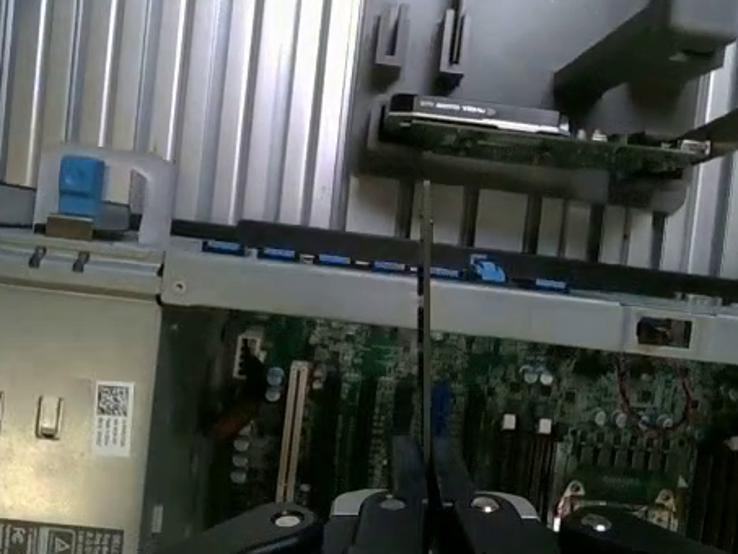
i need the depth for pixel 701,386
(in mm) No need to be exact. about 383 millimetres
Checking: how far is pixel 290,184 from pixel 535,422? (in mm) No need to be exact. about 200 millimetres
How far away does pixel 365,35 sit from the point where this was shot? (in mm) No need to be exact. about 376 millimetres
